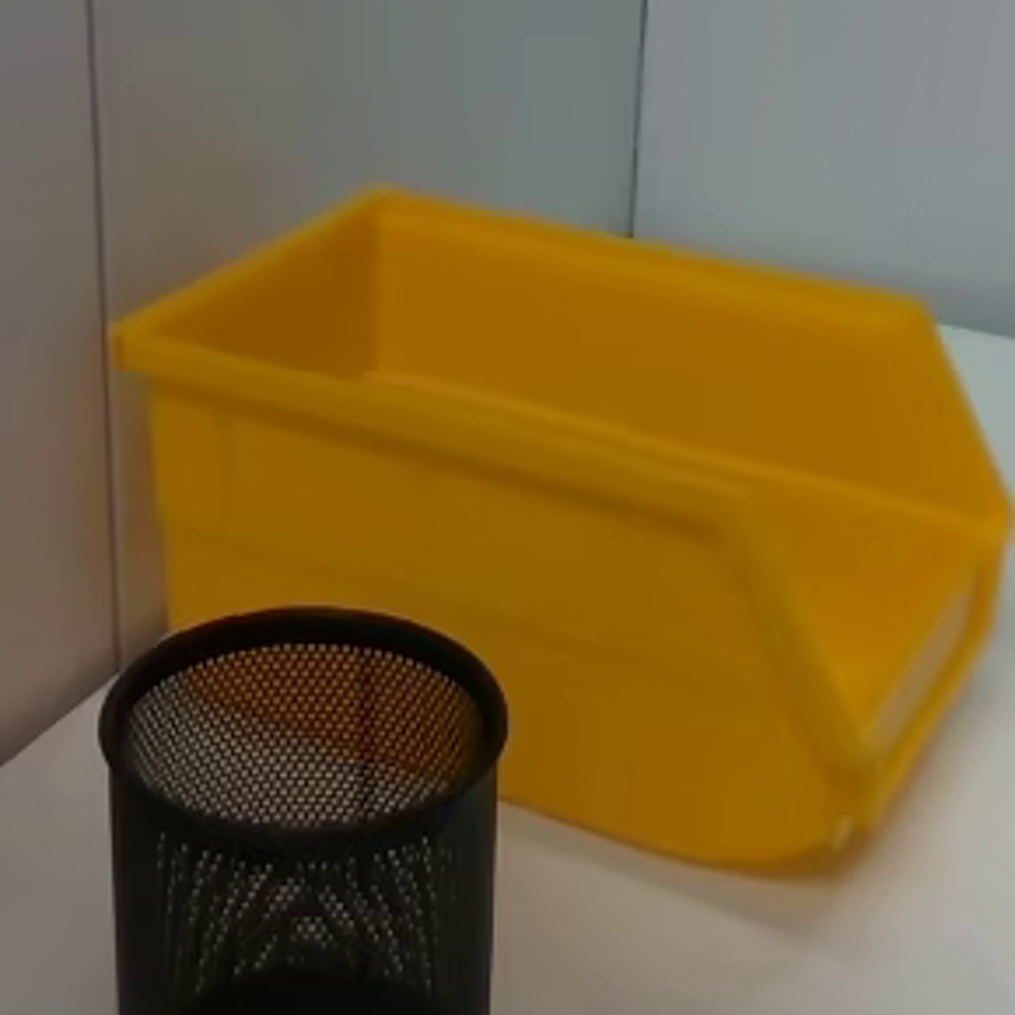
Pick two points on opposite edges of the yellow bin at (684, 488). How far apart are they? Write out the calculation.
Physical size: about 24.2 cm
Opposite edges: (153, 443), (993, 618)
Size in the image = sqrt((993 - 153)^2 + (618 - 443)^2) = 858 px
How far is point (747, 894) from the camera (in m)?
0.549
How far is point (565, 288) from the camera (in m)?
0.649
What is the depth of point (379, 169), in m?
0.738
